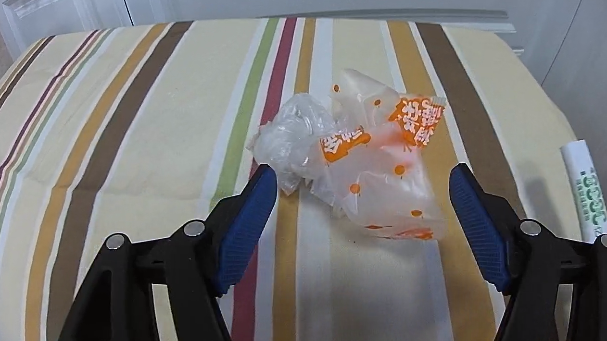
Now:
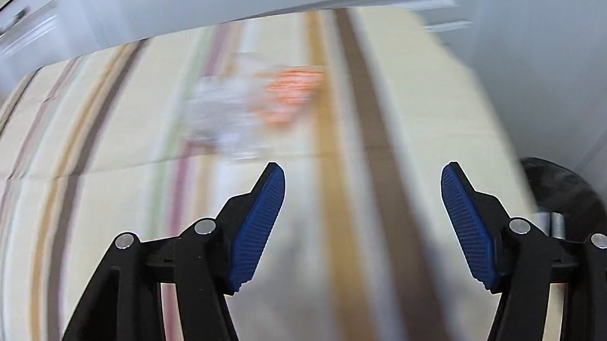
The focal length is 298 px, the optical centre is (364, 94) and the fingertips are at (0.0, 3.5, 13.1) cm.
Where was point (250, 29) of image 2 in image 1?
[325, 31]
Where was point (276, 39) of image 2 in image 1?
[357, 46]
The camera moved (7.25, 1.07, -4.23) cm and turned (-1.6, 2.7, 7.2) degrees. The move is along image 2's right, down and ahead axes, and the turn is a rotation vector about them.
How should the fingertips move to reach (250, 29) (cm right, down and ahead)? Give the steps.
Match in image 1: (325, 31)
Lens distortion: too large to triangulate
Depth ≈ 33.3 cm
Right of the camera ≈ -13.6 cm
Down from the camera ≈ -7.8 cm
From the fingertips = (right, down, depth) - fingertips = (-13.6, -7.8, 33.3) - (0.0, 3.5, 13.1) = (-13.6, -11.3, 20.2) cm
Would the fingertips close on that exact spot? no
